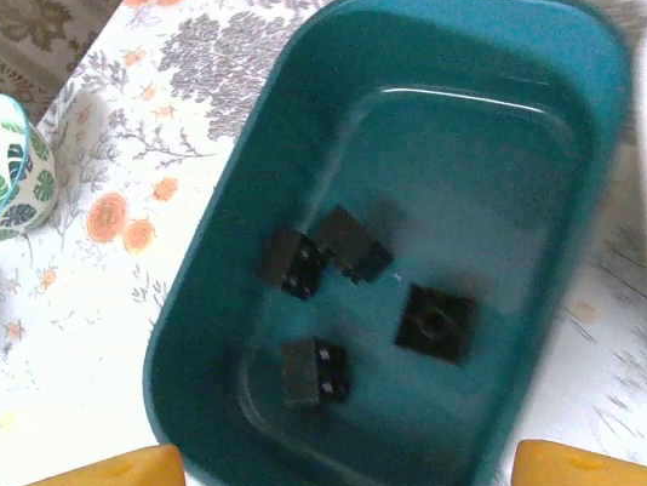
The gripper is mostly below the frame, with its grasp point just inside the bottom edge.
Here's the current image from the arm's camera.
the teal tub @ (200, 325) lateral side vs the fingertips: left
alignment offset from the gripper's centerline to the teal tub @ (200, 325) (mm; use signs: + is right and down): (-73, 49)
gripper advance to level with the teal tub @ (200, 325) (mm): 143
